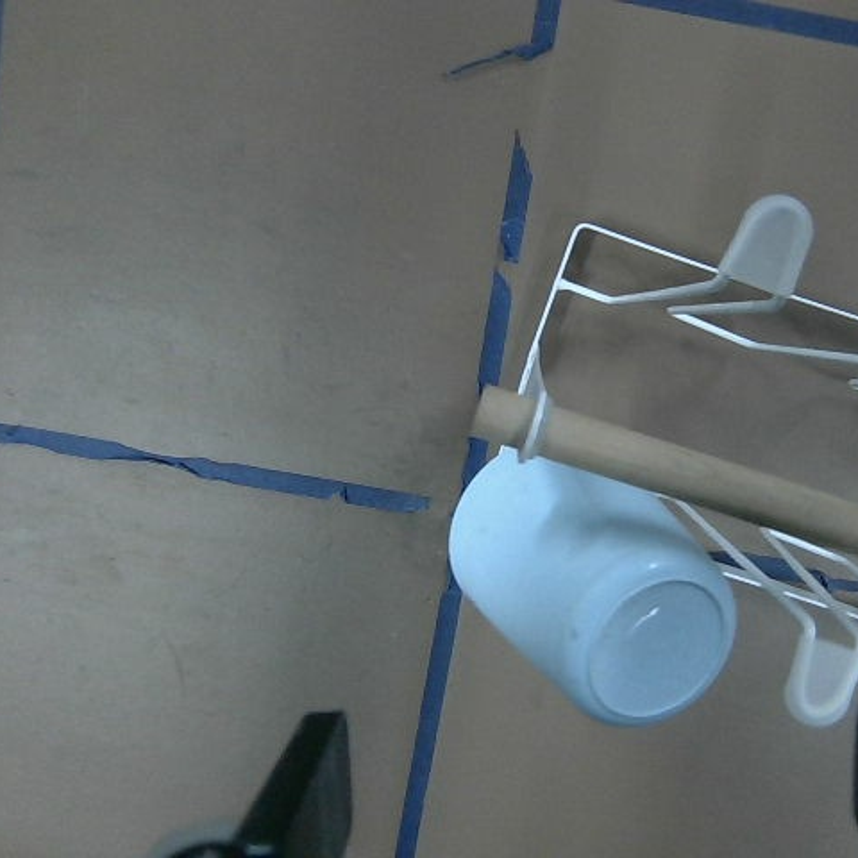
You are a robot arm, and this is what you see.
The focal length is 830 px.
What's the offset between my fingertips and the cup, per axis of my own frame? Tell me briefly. It's 2 mm to the left, 14 mm up and 82 mm forward.
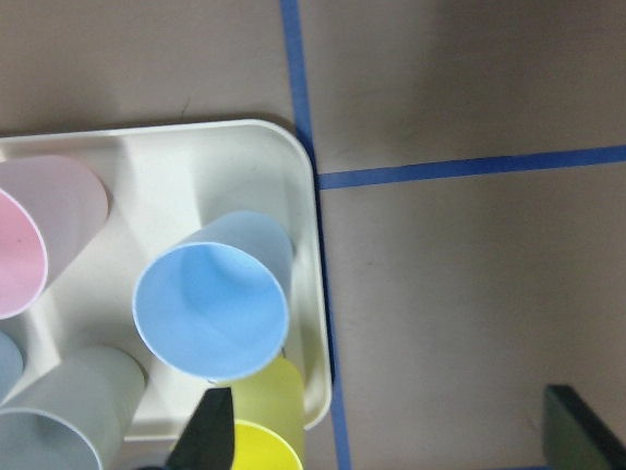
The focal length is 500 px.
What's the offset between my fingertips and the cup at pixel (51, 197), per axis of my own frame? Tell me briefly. It's 168 mm to the left, 53 mm up and 106 mm forward.
